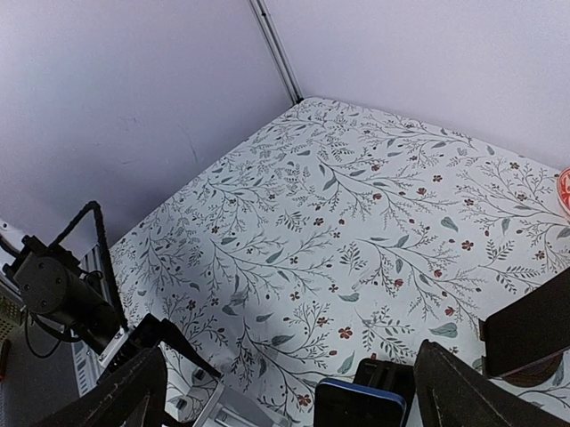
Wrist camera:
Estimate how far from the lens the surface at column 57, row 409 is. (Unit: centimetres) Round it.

38 cm

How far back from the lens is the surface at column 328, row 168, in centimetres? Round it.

58 cm

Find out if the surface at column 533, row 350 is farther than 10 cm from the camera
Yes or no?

yes

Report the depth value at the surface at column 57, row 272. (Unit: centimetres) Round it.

22 cm

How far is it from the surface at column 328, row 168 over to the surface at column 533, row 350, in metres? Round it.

0.46 m

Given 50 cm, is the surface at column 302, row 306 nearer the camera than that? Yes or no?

yes

